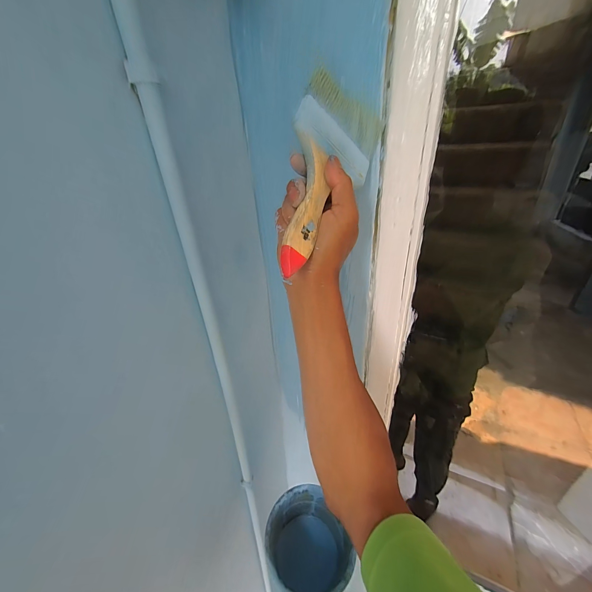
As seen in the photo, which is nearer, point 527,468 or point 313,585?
point 313,585

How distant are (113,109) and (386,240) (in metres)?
0.300

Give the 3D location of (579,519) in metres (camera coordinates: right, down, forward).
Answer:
(1.159, 0.912, 1.138)

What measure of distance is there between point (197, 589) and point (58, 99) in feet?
2.256

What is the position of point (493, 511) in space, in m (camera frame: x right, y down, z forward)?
(0.902, 0.983, 1.269)

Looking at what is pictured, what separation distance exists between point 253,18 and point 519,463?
6.690 feet

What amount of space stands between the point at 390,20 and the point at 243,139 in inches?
7.42

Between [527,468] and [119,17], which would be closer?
[119,17]

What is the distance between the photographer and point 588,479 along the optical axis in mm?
1121

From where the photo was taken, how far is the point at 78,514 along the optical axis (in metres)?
0.305

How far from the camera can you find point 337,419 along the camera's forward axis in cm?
28.2

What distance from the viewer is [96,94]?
22.0cm

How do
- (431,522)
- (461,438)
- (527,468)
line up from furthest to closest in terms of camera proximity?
(461,438) → (527,468) → (431,522)

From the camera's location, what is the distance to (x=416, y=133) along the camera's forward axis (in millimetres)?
281

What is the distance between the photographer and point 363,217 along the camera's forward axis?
0.342 meters

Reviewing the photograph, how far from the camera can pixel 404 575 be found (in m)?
0.209

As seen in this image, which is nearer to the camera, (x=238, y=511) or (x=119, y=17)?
(x=119, y=17)

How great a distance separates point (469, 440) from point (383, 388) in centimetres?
159.7

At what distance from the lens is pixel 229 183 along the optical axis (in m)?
0.340

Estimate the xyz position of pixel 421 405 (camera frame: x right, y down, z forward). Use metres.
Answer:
(0.614, 0.533, 1.360)

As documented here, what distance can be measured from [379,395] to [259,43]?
0.515 m

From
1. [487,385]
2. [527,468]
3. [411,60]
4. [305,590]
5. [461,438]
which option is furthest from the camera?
[487,385]

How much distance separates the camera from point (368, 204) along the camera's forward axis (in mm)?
333
